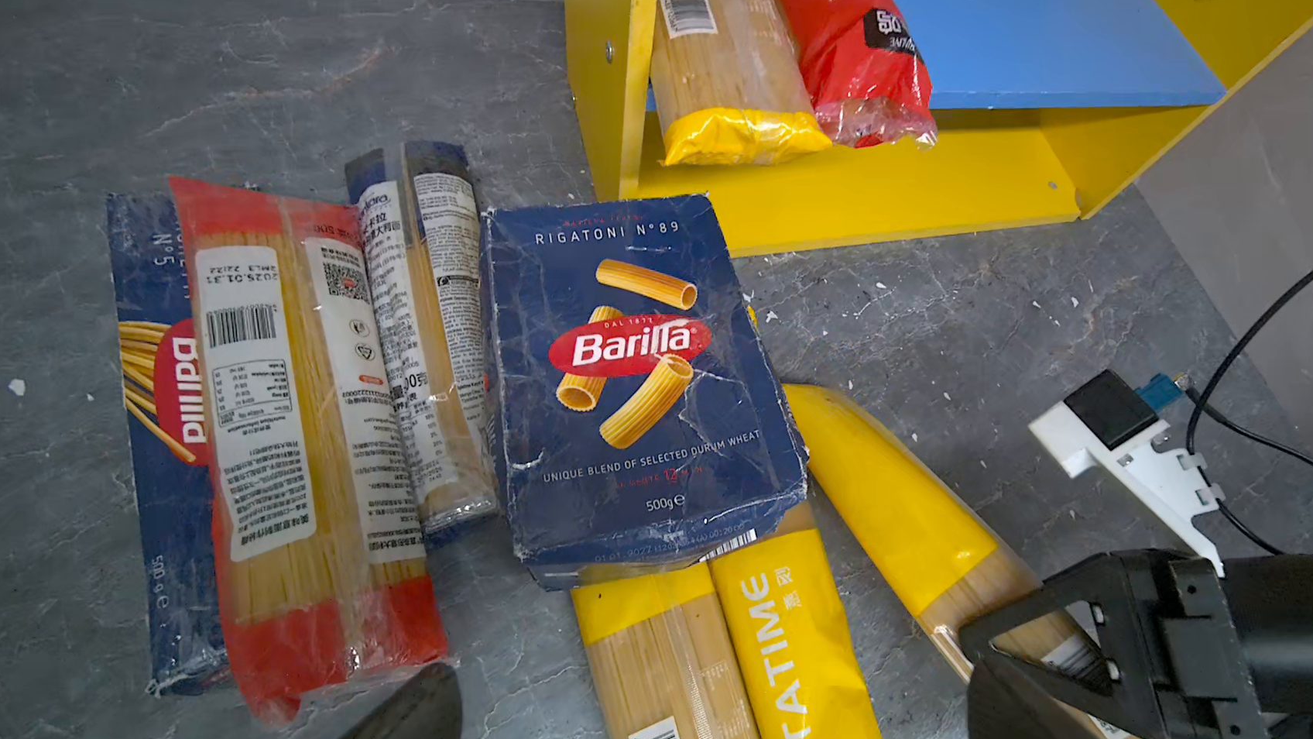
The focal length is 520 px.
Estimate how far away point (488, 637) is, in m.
0.29
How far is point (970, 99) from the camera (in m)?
0.35
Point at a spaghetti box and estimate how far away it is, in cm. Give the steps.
Location: (647, 435)
Edges: (602, 204), (671, 568)
Apparent size = sqrt((671 - 602)^2 + (568 - 204)^2) = 370 px
Physical size ≈ 20.7 cm
Distance from the camera = focal length * physical size / apparent size = 520 * 20.7 / 370 = 29.1 cm
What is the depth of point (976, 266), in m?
0.49
